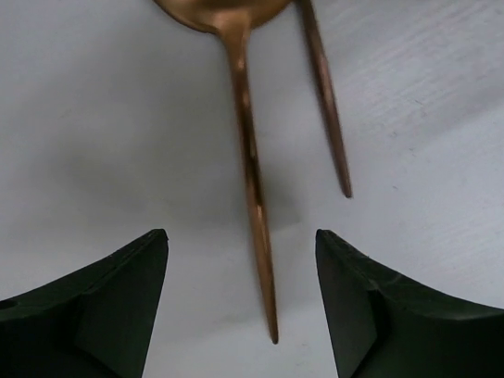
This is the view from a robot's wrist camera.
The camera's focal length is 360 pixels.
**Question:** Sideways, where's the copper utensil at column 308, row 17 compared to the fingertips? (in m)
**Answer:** 0.024 to the right

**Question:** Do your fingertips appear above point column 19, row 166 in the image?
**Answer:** no

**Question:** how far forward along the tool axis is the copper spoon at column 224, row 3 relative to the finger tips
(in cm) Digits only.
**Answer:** 3.1

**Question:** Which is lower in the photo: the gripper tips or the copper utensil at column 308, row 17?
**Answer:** the gripper tips

